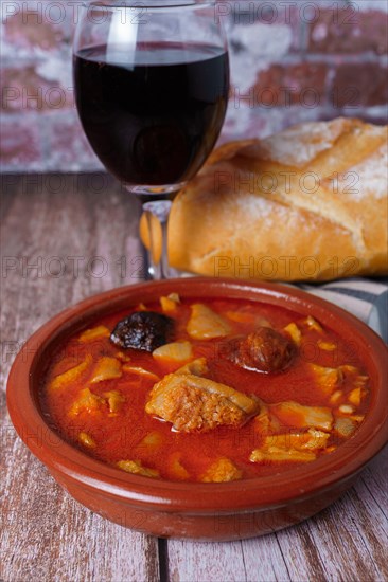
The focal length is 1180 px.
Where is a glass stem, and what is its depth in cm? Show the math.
Location: (158, 239)
Edges: (156, 200), (160, 278)
Size in the image = √((160 − 156)² + (278 − 200)²) = 78 px
True size ≈ 4.5 cm
Depth = focal length × true size / size in the image = 1180 × 4.5 / 78 = 68.1 cm
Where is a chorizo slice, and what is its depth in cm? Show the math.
Location: (262, 350)
Edges: (226, 351), (294, 350)
Size in the image = √((294 − 226)² + (351 − 350)²) = 68 px
True size ≈ 3.0 cm
Depth = focal length × true size / size in the image = 1180 × 3.0 / 68 = 52.1 cm
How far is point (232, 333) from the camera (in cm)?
56.1
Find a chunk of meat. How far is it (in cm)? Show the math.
Location: (198, 403)
Edges: (150, 397), (257, 410)
Size in the image = √((257 − 150)² + (410 − 397)²) = 108 px
True size ≈ 4.5 cm
Depth = focal length × true size / size in the image = 1180 × 4.5 / 108 = 49.2 cm
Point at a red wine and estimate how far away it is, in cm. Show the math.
Location: (152, 108)
Edges: (77, 108), (225, 108)
Size in the image = 225 − 77 = 148 px
True size ≈ 7.7 cm
Depth = focal length × true size / size in the image = 1180 × 7.7 / 148 = 61.4 cm
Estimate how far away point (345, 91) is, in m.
0.928
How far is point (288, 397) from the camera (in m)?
0.510
